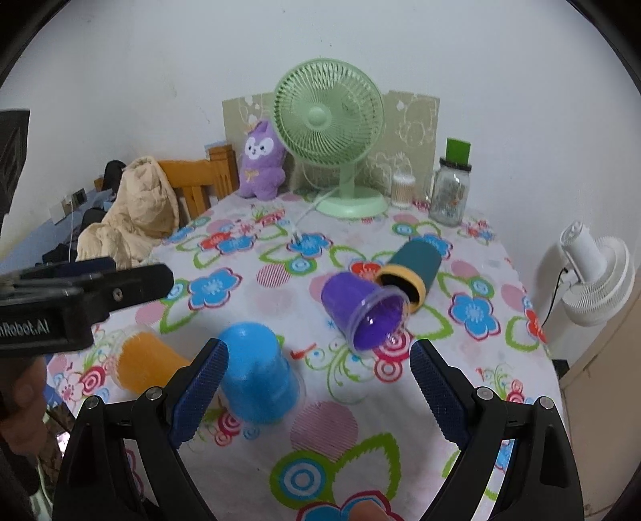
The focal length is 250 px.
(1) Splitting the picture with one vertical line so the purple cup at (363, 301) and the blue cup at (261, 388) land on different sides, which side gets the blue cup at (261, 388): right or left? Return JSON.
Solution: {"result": "left"}
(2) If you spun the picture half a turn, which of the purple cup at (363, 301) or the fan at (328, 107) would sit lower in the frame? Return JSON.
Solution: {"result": "the fan"}
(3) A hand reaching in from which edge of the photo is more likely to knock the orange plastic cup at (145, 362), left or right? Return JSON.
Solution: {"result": "left"}
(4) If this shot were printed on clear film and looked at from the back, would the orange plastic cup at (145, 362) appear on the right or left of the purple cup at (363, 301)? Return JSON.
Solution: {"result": "right"}
